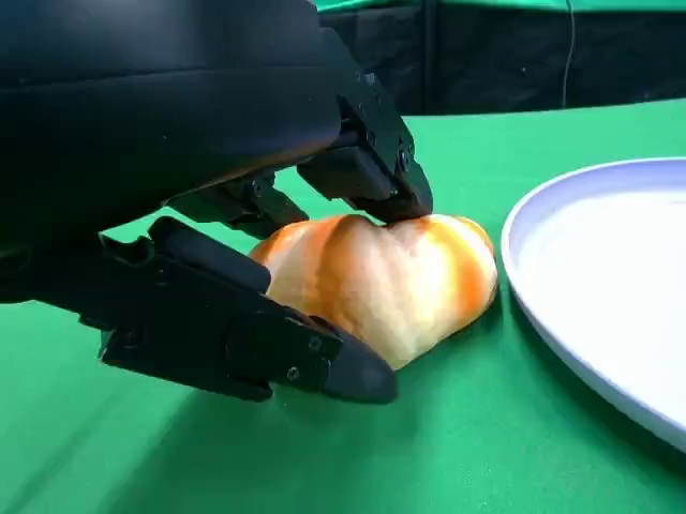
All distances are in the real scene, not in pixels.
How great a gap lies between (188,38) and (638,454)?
147mm

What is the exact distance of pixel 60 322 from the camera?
0.199 m

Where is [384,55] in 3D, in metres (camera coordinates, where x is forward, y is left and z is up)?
(0.750, -0.064, 0.365)

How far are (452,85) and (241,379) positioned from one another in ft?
2.520

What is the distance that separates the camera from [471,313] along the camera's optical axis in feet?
0.494

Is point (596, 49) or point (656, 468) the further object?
point (596, 49)

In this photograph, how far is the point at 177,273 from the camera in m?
0.082

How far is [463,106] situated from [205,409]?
0.747m

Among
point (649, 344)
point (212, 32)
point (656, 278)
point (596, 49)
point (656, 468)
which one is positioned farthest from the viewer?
point (596, 49)

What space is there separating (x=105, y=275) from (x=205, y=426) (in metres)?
0.084

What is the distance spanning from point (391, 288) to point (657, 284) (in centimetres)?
12.2

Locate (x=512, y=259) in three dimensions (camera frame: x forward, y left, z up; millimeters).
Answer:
(172, -67, 0)

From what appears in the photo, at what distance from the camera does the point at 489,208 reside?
252mm

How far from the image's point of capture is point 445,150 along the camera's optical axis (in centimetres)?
34.8

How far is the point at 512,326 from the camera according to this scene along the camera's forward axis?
0.540 feet

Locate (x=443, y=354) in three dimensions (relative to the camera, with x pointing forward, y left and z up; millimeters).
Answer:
(156, -35, -36)

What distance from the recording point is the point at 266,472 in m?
0.124

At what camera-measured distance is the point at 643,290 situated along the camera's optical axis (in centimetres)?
17.1

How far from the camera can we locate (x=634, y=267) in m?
0.184

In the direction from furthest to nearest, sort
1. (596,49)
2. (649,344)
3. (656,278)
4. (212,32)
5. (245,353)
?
(596,49)
(656,278)
(649,344)
(245,353)
(212,32)

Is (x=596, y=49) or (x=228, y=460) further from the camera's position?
(x=596, y=49)
